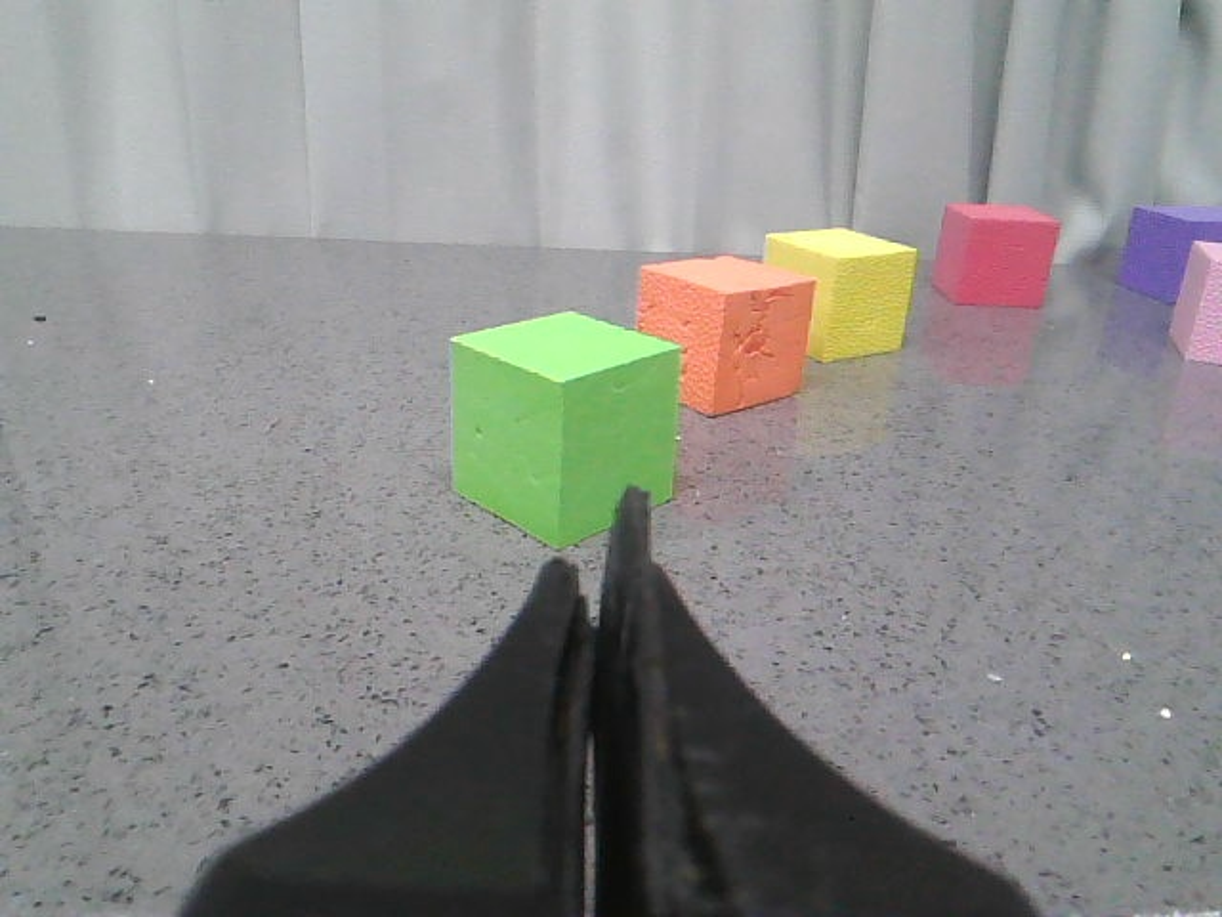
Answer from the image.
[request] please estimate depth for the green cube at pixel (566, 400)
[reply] 30.1 centimetres
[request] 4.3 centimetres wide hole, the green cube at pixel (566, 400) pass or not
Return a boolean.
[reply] False
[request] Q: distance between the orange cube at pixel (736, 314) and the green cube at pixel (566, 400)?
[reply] 14.8 centimetres
